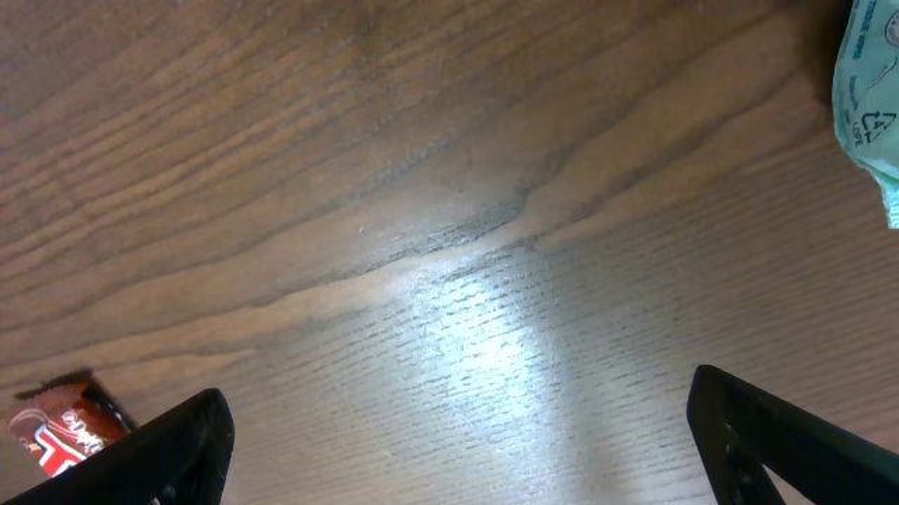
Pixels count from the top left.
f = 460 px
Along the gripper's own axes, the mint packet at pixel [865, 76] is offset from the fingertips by 0.13 m to the right, 0.06 m up and 0.08 m forward.
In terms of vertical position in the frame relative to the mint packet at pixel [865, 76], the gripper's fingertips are further down.
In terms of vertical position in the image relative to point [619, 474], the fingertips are further up.
